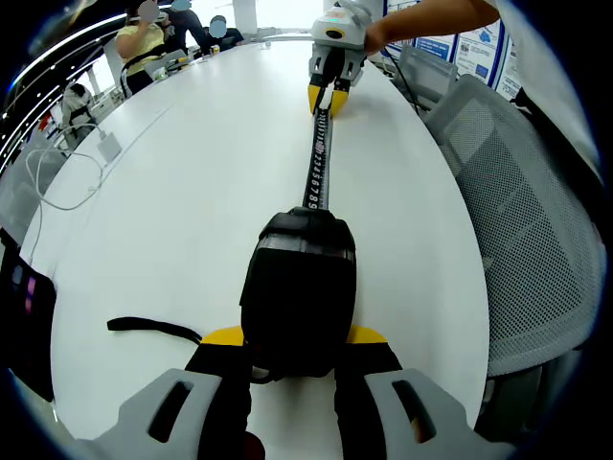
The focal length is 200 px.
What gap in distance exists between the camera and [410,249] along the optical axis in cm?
17.0

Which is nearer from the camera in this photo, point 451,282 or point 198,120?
point 451,282

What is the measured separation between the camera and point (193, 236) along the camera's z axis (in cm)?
17.8

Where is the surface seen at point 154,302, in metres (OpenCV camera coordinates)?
(-0.133, 0.065, 0.143)

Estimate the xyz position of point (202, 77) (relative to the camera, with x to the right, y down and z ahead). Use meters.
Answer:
(-0.355, -0.566, 0.512)

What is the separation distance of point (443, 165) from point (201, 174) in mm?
339

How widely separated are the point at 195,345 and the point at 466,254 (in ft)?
0.907

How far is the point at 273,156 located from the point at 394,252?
6.83 inches

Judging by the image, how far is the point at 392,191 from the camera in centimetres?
20.5

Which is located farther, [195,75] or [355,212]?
[195,75]

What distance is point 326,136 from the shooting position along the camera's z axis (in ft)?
0.818

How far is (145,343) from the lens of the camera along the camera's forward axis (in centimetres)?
12.1

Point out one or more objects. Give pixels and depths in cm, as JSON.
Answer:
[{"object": "case", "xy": [298, 289], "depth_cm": 6.8}]

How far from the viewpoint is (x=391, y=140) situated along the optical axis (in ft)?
0.846

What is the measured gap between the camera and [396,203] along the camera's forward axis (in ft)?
0.646

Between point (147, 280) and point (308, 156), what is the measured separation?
0.738 feet

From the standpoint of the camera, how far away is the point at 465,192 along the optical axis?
0.232 m
